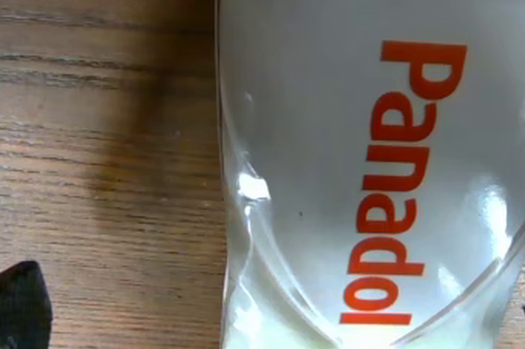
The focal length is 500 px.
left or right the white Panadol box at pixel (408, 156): right
